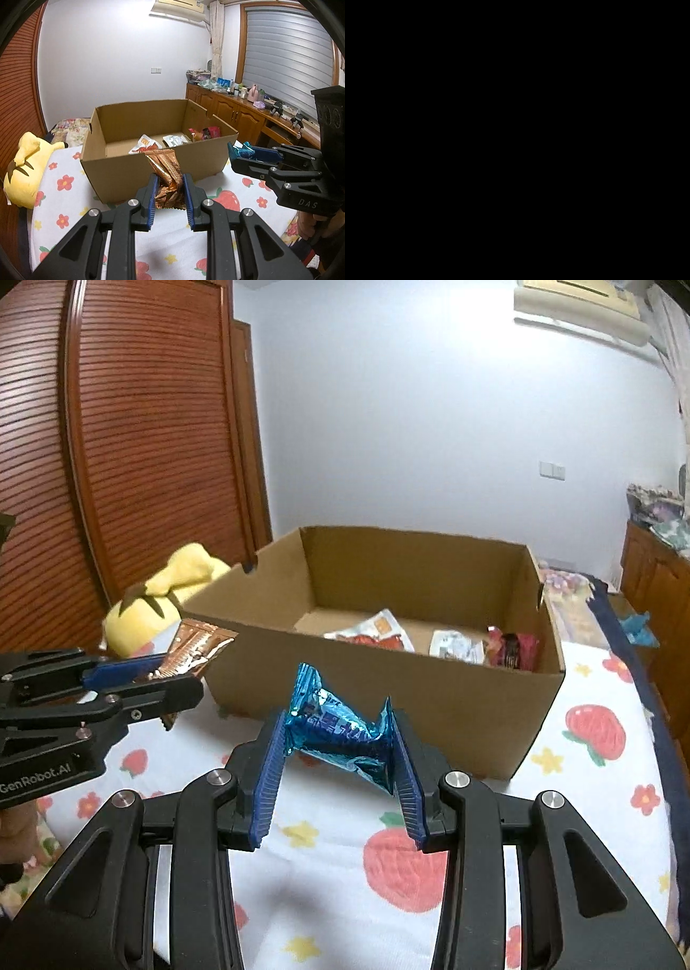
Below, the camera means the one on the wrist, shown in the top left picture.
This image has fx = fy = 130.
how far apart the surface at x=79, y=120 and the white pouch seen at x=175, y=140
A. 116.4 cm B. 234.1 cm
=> A
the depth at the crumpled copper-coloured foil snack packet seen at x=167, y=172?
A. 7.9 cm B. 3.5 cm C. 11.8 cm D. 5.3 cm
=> C
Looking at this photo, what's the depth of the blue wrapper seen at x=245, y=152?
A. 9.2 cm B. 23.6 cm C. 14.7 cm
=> C
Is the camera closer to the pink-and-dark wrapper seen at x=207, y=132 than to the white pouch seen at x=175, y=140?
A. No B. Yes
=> B
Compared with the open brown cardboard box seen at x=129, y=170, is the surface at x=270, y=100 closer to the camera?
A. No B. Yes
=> A
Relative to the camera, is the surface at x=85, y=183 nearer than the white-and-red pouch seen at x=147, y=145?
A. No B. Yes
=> B
